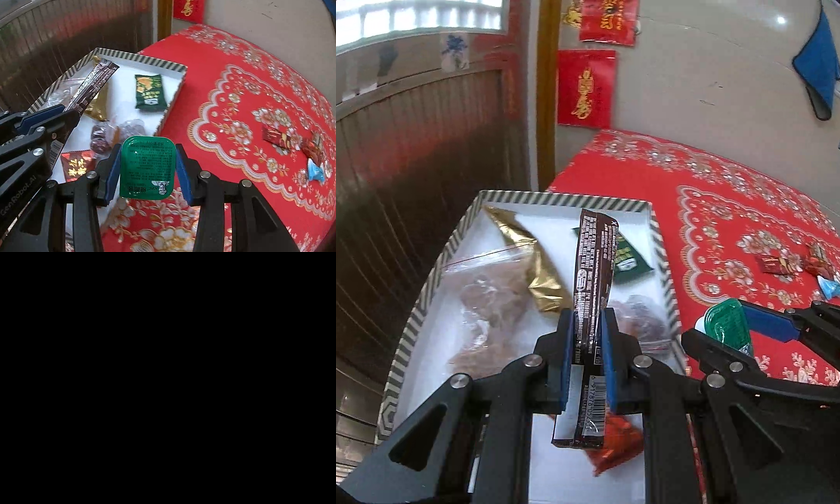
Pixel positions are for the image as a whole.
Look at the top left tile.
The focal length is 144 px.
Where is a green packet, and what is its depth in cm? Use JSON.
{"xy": [149, 92], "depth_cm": 24.7}
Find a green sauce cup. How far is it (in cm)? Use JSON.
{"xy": [147, 167], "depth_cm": 10.5}
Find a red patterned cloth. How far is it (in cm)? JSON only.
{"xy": [255, 83], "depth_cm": 28.8}
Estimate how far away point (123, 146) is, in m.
0.110
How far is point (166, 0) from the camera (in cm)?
54.9
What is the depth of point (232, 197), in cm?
6.0
